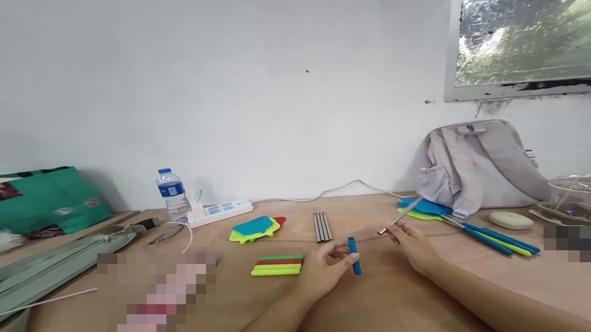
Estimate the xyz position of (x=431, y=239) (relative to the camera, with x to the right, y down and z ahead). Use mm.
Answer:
(309, 222, 402)

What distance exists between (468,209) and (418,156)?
29.6cm

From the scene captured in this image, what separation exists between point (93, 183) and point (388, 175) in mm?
1115

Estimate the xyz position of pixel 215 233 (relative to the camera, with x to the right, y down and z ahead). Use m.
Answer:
(-0.228, 0.257, 0.573)

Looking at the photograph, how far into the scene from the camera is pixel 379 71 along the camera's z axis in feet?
1.93

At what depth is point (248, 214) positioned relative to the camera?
65.5 cm

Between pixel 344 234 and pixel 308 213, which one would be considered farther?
pixel 308 213

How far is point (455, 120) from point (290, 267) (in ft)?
2.68

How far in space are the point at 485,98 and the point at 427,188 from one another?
53.3 cm

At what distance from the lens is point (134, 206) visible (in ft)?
2.83

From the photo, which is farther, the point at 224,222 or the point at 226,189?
the point at 226,189

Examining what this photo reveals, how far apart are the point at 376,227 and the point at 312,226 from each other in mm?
175

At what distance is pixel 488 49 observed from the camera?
574.0 centimetres

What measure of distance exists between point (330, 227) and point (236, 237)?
24.7 centimetres

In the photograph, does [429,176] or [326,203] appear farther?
[326,203]

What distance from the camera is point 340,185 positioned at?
0.71 m

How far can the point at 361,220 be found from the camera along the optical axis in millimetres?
530

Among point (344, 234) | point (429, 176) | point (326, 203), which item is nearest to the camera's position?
point (344, 234)

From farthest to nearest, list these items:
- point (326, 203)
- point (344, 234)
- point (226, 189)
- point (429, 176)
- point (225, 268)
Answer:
point (226, 189) > point (326, 203) > point (429, 176) > point (344, 234) > point (225, 268)

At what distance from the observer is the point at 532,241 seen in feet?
1.19

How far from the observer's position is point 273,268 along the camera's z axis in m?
0.38

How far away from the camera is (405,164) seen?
0.69 metres

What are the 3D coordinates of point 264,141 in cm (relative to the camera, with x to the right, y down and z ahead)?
(-10.4, -11.1, 66.4)
